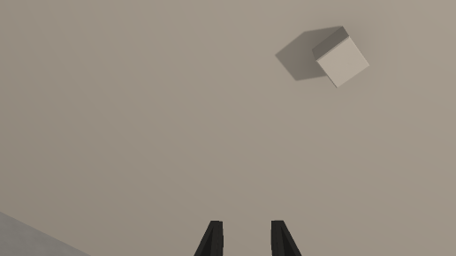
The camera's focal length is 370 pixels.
Is the gripper lined up with the surface at column 362, row 38 to within 4 centimeters? Yes or no?
No.
Am I closer to the cube or to the surface at column 126, row 96?
The nearer one: the cube.
If the hand keeps moving straight where it points, how far until the fingertips are level with the surface at column 362, row 38 in cm?
20.2 centimeters more.
